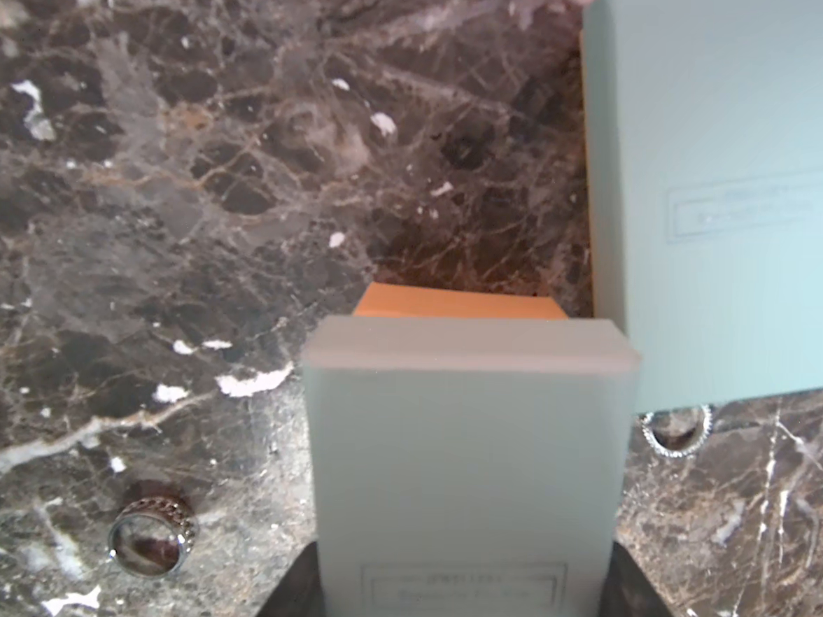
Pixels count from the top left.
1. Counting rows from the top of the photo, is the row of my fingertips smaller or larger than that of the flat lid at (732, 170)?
larger
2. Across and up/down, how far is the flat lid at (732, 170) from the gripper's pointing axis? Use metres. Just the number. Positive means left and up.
-0.051, 0.067
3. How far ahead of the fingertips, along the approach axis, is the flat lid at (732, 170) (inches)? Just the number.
1.1
